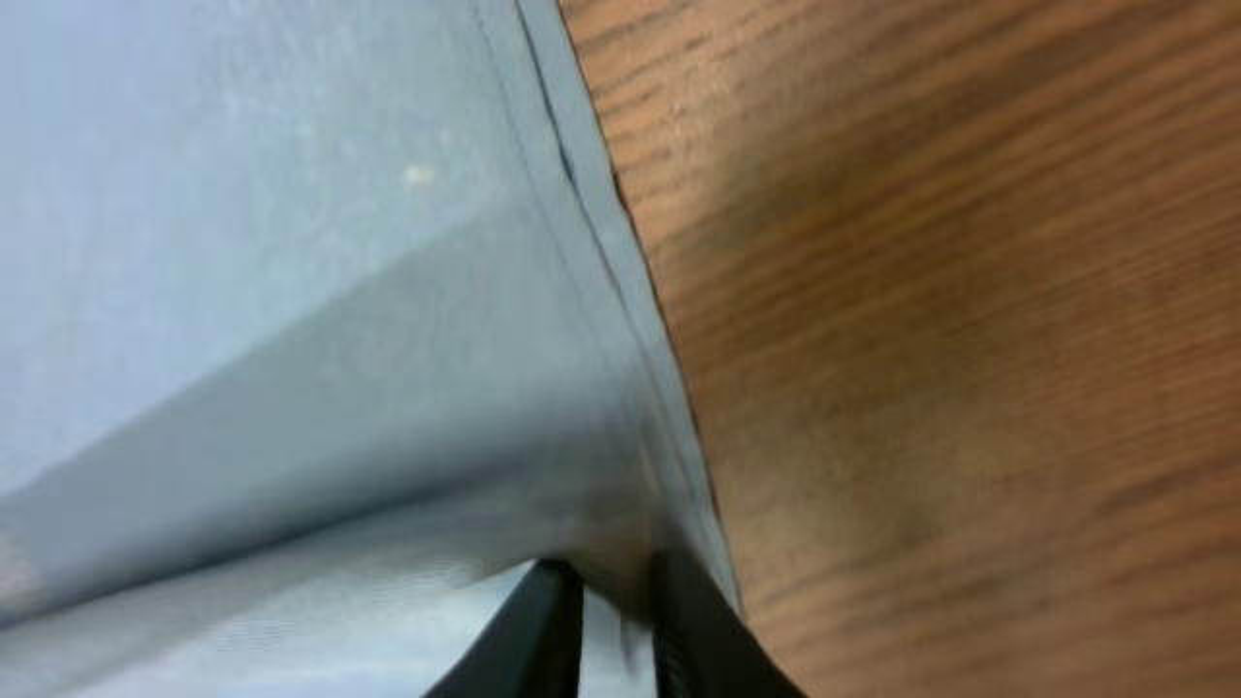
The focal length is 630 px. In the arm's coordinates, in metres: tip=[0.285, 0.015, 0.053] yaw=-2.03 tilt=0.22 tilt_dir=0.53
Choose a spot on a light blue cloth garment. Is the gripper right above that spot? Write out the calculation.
Light blue cloth garment: at (342, 400)
Spot straight below the gripper: (665, 410)
Offset right in the picture: about -0.090 m
Offset up in the picture: about -0.005 m
Picture right, in the arm's axes = (cos(yaw), sin(yaw)) = (cos(-2.03), sin(-2.03)) = (-0.443, -0.896)
Picture up, in the arm's axes = (-sin(yaw), cos(yaw)) = (0.896, -0.443)
Move = offset right * picture right + offset up * picture up = -0.090 * (-0.443, -0.896) + (-0.005) * (0.896, -0.443) = (0.035, 0.083) m
New position = tip + move = (0.285, 0.015) + (0.035, 0.083) = (0.320, 0.098) m
Length of the move = sqrt(0.035^2 + 0.083^2) = 0.090 m
Lined up (within 0.02 m)? 0.090 >= 0.02, so no
